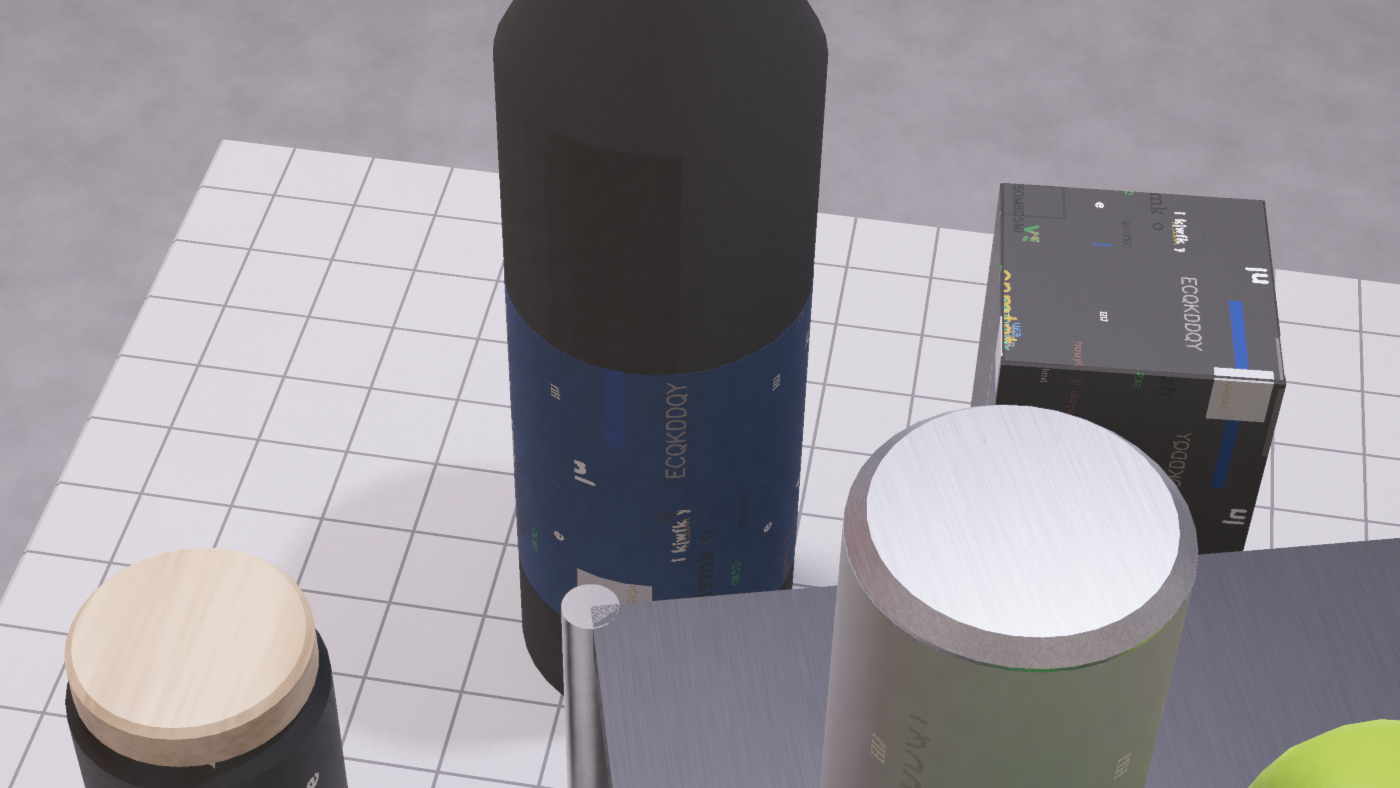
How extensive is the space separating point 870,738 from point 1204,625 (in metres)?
0.154

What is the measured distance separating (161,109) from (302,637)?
148.2 centimetres

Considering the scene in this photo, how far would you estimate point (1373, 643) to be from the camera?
601mm

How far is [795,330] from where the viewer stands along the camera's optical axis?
698mm

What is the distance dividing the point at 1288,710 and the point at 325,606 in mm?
351

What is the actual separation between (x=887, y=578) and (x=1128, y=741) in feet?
0.195

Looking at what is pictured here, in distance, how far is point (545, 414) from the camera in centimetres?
70.9

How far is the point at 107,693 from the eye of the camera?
0.616 m

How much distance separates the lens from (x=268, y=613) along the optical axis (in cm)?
63.5

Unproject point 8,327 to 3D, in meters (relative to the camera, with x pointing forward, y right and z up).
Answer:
(1.857, -0.514, 0.049)

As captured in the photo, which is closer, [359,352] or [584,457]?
[584,457]

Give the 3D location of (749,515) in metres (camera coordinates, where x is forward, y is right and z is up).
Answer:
(0.733, 0.015, -0.036)

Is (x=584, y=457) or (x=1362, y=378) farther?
(x=1362, y=378)

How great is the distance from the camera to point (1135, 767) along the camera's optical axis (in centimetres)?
48.3

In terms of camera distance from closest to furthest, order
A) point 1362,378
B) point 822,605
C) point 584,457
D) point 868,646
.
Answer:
point 868,646
point 822,605
point 584,457
point 1362,378

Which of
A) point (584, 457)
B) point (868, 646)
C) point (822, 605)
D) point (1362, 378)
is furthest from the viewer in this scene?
point (1362, 378)

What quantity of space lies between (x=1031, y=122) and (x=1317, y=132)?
234 mm

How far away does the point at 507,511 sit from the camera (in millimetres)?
852

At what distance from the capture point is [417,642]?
811mm

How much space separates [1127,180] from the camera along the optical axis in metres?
1.999

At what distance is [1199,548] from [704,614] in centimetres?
14.1

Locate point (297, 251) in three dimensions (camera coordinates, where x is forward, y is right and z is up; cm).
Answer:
(94.3, -15.2, 5.4)

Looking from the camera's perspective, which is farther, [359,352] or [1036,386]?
[359,352]
